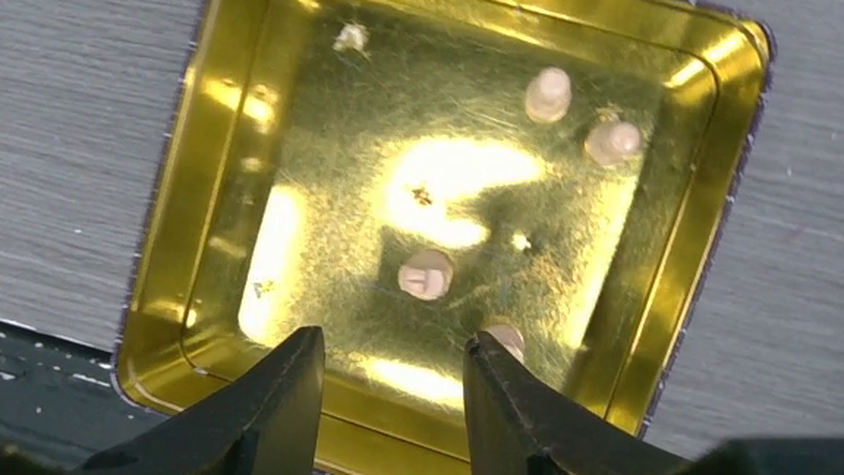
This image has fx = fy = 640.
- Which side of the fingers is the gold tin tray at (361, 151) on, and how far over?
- Left: 0.013 meters.
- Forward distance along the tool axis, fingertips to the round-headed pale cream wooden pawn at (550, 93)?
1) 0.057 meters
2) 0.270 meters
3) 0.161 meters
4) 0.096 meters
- 4)
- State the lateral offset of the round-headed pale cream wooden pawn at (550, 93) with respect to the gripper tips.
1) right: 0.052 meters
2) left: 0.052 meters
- 1)
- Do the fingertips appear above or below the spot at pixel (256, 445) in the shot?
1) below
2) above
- 2)
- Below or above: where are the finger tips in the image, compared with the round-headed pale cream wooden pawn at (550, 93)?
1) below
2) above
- 1)
